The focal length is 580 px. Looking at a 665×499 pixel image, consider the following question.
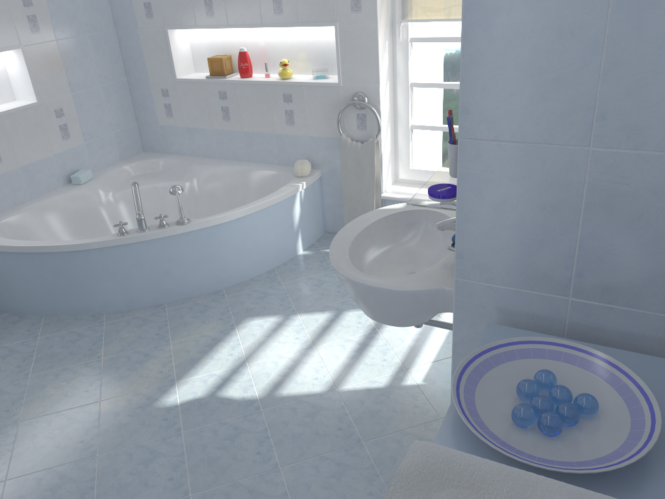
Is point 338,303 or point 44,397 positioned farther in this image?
point 338,303

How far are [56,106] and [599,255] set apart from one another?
356cm

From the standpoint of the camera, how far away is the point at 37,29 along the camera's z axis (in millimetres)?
3505

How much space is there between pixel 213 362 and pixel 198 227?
785mm

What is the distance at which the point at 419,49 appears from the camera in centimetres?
333

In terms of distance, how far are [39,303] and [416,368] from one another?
6.92 ft

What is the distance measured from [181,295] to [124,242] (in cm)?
45

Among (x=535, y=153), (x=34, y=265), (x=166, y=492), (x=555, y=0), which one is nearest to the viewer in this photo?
(x=555, y=0)

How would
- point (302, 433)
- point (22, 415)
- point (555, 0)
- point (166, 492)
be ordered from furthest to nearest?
point (22, 415)
point (302, 433)
point (166, 492)
point (555, 0)

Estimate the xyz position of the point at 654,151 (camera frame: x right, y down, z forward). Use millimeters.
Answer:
(580, -177, 1038)

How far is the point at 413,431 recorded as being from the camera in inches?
89.4

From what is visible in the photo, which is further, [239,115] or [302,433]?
[239,115]

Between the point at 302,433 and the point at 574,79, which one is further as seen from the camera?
the point at 302,433

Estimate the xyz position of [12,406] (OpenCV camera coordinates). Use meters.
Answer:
(-1.43, 0.70, 2.57)

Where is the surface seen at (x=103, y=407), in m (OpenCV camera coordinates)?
(-1.00, 0.69, 2.53)

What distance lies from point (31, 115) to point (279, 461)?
2.70 m

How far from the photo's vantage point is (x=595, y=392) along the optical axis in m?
1.06

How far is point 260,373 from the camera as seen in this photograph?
8.71 ft

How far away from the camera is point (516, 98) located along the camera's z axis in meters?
1.11

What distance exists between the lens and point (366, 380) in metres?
2.56

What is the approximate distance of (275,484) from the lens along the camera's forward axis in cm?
209

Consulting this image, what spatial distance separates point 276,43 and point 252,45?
18cm

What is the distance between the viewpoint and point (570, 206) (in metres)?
1.15
